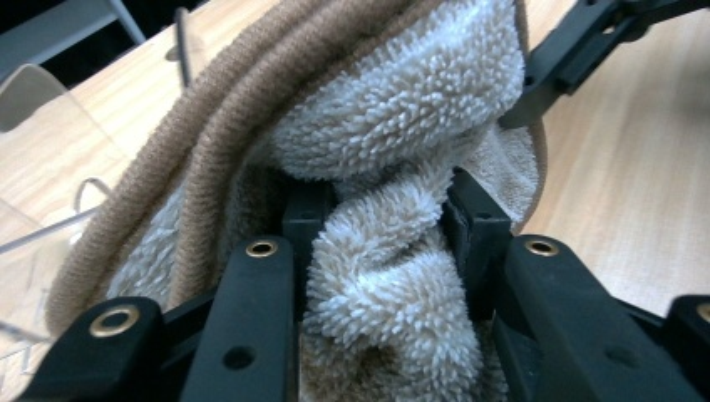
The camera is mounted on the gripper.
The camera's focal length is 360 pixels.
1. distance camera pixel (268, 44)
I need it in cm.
approx. 7.4 centimetres
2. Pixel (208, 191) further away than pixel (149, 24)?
no
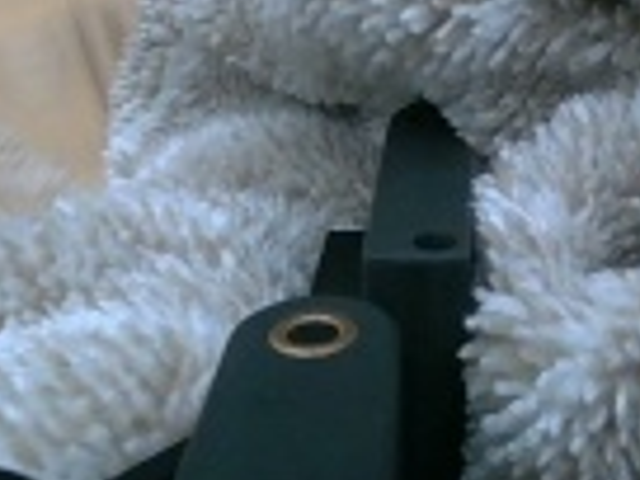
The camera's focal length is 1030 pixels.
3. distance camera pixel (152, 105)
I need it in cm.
approx. 10.5 centimetres
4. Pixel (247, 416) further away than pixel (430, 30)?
no
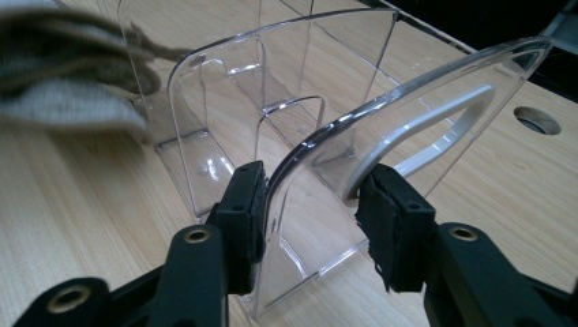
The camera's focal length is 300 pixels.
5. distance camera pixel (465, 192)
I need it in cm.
approx. 25.5 centimetres
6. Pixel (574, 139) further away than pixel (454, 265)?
yes
